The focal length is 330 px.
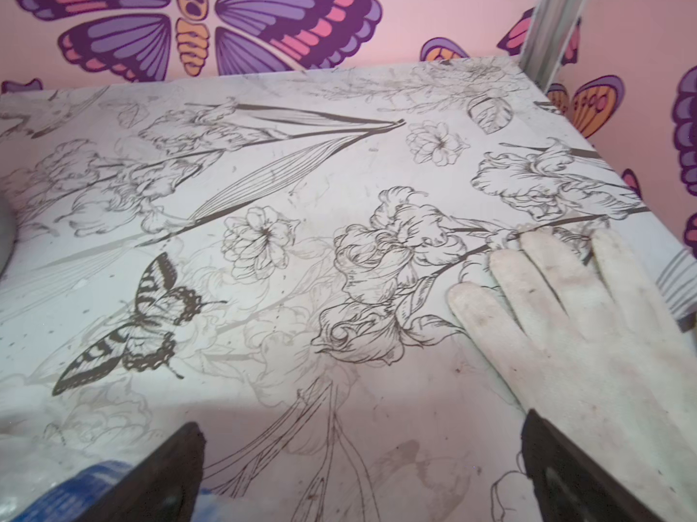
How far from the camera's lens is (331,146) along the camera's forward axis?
0.299 metres

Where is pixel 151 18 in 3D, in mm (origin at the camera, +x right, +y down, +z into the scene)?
(-204, -235, 344)

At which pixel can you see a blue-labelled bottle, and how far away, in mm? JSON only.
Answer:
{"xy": [38, 509], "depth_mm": 104}

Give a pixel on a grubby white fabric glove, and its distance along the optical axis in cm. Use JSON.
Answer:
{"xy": [612, 348], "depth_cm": 17.7}

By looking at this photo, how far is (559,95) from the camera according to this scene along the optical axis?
0.393m

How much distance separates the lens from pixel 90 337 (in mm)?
199

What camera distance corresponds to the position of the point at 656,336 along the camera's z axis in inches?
7.07

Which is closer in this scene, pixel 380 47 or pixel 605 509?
pixel 605 509

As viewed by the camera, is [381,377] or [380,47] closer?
[381,377]

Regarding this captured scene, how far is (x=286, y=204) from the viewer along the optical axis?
0.257 metres

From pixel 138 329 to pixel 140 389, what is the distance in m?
0.036

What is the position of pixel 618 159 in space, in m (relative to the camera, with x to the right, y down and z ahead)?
(0.277, -0.097, 0.320)

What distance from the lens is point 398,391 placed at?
173 mm

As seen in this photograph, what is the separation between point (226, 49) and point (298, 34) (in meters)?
0.083

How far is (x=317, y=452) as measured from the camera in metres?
0.159

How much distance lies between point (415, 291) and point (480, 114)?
21.5cm

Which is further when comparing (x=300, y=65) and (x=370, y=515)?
(x=300, y=65)

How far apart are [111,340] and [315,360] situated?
0.120 m

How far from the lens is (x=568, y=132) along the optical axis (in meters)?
0.301
